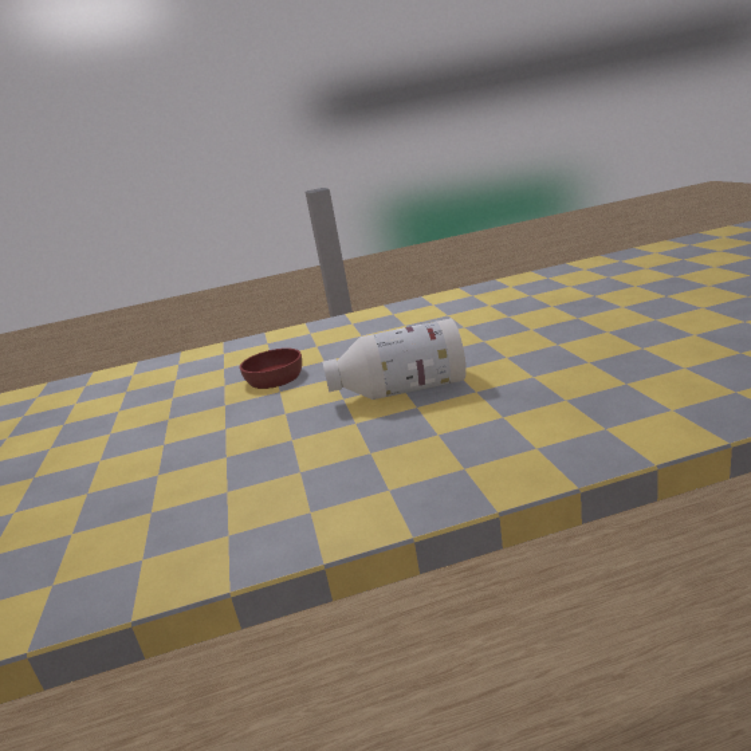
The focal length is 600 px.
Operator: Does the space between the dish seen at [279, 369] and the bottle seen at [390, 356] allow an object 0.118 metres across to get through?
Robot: No.
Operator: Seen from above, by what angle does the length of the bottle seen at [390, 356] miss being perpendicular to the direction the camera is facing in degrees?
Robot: Approx. 9°.
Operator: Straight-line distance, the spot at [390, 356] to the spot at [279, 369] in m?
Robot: Approx. 0.148 metres.
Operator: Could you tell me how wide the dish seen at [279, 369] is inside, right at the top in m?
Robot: Approx. 0.065 metres.
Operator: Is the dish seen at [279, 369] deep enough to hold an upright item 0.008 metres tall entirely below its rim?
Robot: Yes.
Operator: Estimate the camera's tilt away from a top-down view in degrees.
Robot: Approx. 67°.
